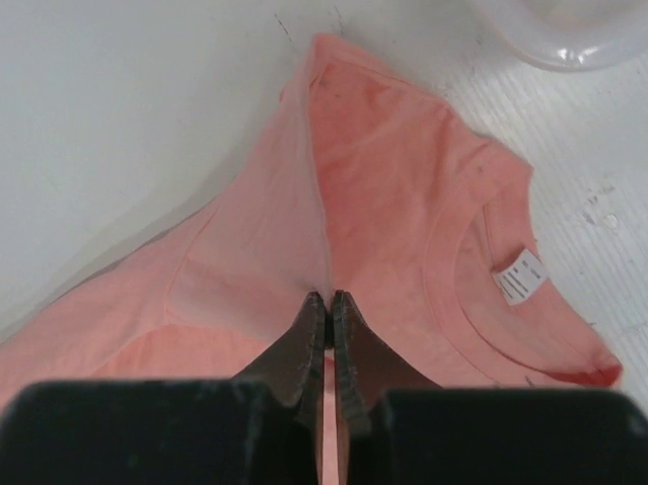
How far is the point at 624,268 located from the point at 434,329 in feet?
0.41

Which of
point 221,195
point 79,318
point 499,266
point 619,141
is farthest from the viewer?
point 79,318

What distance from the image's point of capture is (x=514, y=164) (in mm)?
258

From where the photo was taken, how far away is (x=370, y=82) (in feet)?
0.86

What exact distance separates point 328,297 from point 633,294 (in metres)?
0.24

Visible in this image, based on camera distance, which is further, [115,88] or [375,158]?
[115,88]

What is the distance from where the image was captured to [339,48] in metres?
0.26

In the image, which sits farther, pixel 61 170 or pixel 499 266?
pixel 61 170

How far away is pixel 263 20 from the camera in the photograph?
27.1 cm

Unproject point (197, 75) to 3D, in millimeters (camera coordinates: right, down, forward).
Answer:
(-85, -112, 292)

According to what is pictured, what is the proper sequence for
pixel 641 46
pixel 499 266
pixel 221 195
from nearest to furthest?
1. pixel 641 46
2. pixel 499 266
3. pixel 221 195

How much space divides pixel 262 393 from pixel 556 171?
0.27 m

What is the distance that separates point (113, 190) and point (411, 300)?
0.24m

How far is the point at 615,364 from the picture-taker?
284 mm

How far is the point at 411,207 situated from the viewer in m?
0.28

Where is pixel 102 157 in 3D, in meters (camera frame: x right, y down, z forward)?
(-0.167, -0.065, 0.331)

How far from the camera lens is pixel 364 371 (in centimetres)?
7.9

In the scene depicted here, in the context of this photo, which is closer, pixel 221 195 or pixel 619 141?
pixel 619 141

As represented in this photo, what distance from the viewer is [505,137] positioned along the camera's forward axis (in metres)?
0.26

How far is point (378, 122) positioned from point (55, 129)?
24.5cm

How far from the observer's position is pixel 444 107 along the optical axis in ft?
0.84

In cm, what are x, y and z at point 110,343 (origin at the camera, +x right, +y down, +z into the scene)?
(-18.3, 8.6, 37.3)

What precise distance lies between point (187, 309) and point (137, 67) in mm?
178
